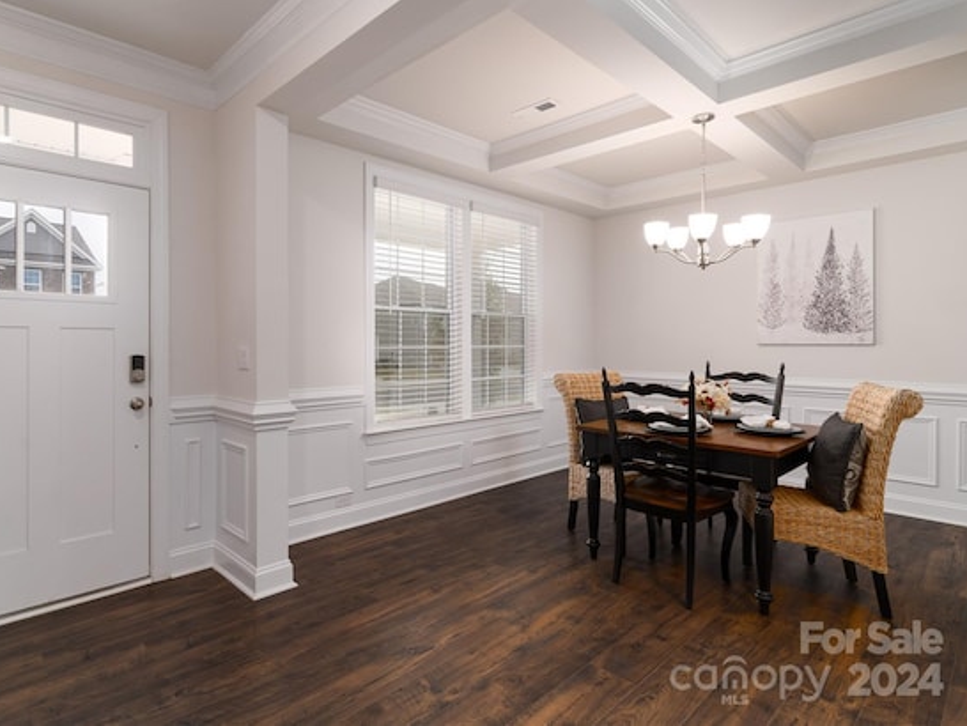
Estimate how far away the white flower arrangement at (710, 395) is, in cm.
321.7
